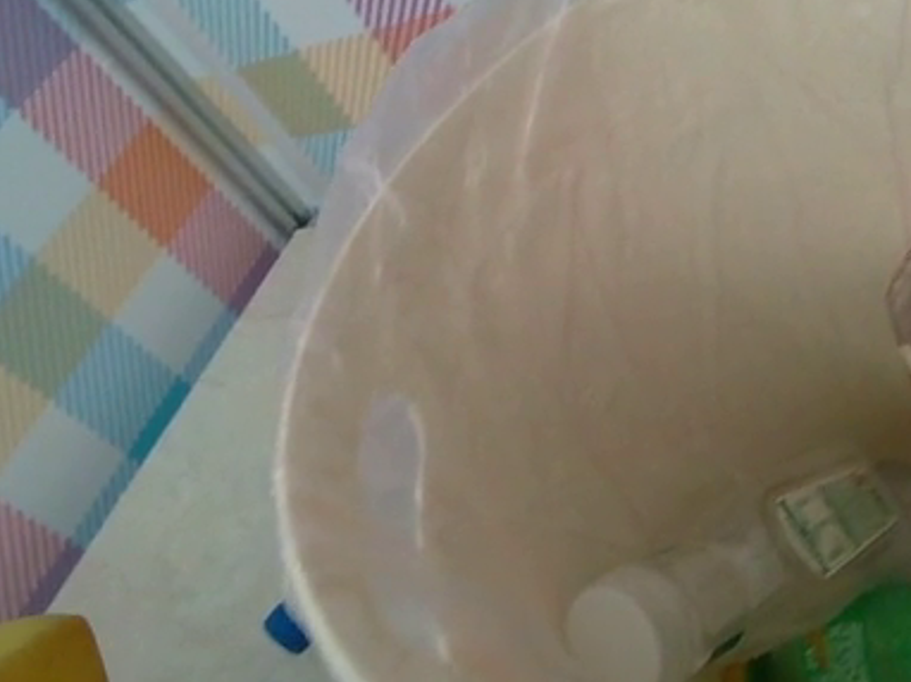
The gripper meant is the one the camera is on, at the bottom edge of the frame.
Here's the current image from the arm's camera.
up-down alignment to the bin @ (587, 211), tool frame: down by 43mm
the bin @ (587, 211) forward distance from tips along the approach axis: 244mm
